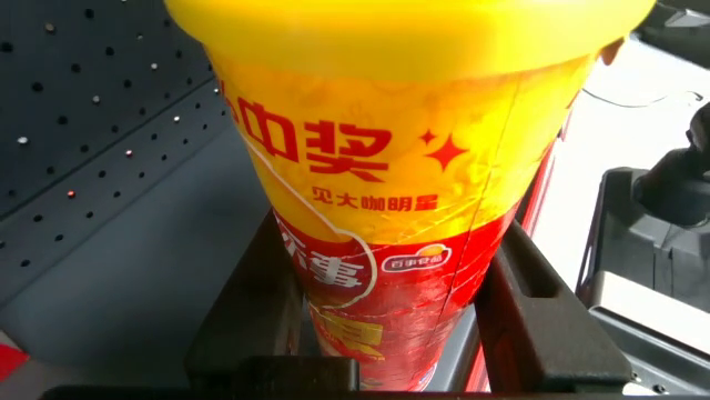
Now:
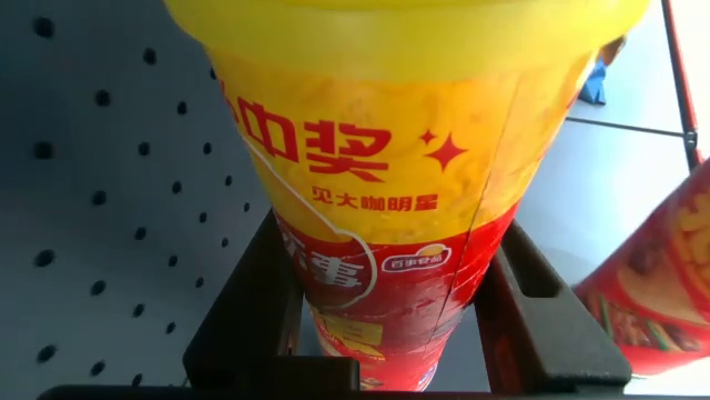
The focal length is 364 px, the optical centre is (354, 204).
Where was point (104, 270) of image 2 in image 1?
[58, 20]
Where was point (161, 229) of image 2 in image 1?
[105, 22]
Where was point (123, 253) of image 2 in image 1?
[74, 19]
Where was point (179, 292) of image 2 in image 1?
[109, 80]
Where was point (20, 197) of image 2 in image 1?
out of view
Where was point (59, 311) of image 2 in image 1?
[21, 24]
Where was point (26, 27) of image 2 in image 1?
out of view
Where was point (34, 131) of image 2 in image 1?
out of view
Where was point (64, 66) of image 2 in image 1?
out of view
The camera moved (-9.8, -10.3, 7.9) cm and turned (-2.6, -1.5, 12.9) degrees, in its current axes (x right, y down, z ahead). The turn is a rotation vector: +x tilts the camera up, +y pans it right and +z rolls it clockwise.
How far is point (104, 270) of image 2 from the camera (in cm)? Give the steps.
In image 1: (58, 20)
Lens distortion: small
With the camera's turn undone = (58, 20) rotated by (2.6, 1.5, -12.9) degrees = (33, 74)
Parallax in y = 74 - 270 = -196 px
Pixels from centre = 74 - 204 = -130 px
Depth = (focal length * move down - pixels from centre * move ahead) / parallax = (364 * (-10.3) - (-130) * 7.9) / (-196) = (-3749.2 - (-1027)) / (-196) = -2722.2 / (-196) = 13.9 cm
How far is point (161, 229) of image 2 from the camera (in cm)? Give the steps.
In image 1: (105, 22)
Lens distortion: small
With the camera's turn undone = (105, 22) rotated by (2.6, 1.5, -12.9) degrees = (78, 65)
Parallax in y = 65 - 229 = -164 px
Pixels from centre = 65 - 204 = -139 px
Depth = (focal length * move down - pixels from centre * move ahead) / parallax = (364 * (-10.3) - (-139) * 7.9) / (-164) = (-3749.2 - (-1098.1)) / (-164) = -2651.1 / (-164) = 16.2 cm
